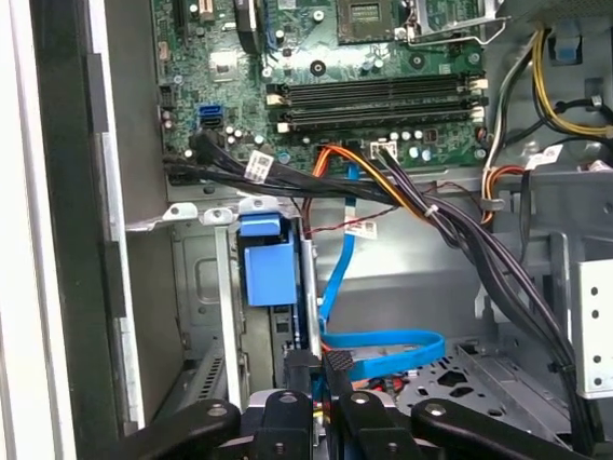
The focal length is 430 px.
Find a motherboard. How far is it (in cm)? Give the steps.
Location: (289, 54)
Edges: (157, 56), (482, 56)
Size in pixels = 482 - 157 = 325 px
Real size ≈ 24.6 cm
Distance = focal length · real size / size in pixels = 430 · 24.6 / 325 = 32.5 cm
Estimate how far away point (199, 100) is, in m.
0.323
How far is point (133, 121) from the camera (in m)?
0.252
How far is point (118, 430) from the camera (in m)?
0.174
